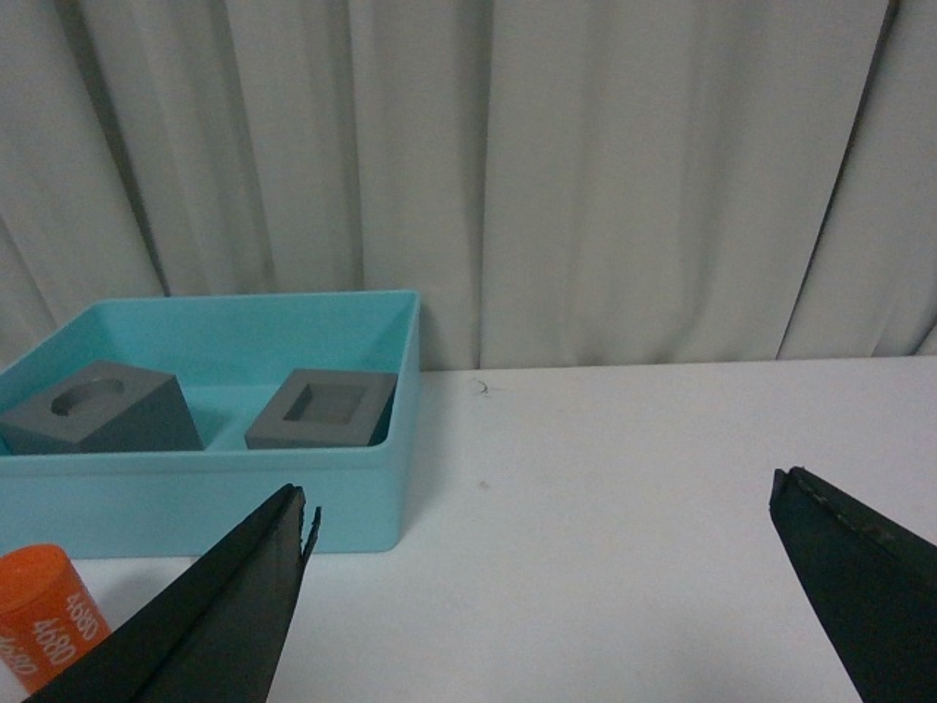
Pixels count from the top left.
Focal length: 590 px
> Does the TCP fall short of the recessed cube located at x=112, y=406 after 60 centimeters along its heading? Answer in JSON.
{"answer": false}
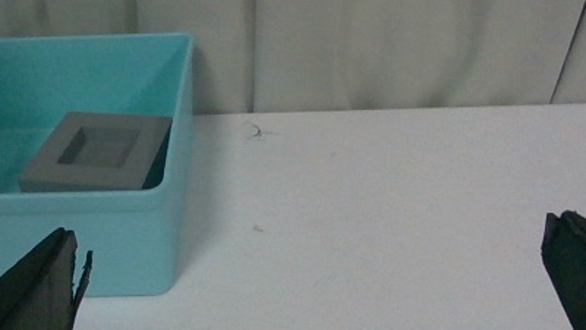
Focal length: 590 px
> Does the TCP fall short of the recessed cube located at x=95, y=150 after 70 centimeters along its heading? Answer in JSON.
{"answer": false}
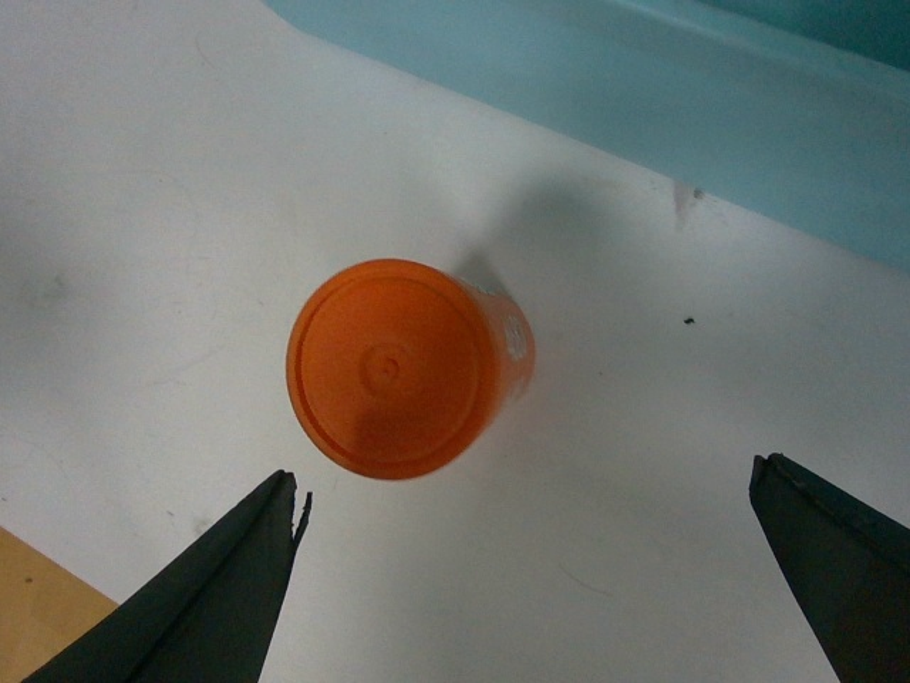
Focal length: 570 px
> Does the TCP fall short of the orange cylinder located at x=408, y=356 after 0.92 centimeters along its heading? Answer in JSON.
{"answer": true}
